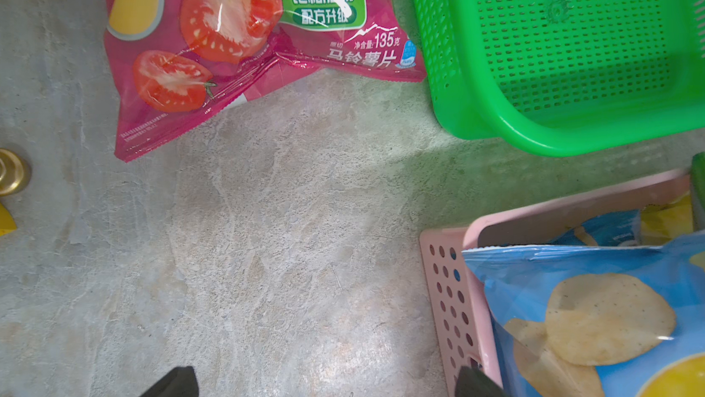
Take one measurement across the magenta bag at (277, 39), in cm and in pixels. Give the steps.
Real size ~ 16.5 cm
Opposite edges: (108, 56), (400, 28)
Size in pixels = sqrt((400 - 108)**2 + (56 - 28)**2) = 293 px
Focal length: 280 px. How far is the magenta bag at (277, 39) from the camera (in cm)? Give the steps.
Distance from the camera = focal length * real size / size in pixels = 280 * 16.5 / 293 = 15.8 cm
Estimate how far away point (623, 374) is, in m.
0.131
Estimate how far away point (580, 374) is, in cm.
13.7
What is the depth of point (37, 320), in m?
0.201
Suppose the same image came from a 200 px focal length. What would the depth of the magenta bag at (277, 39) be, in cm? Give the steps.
Distance from the camera = focal length * real size / size in pixels = 200 * 16.5 / 293 = 11.3 cm
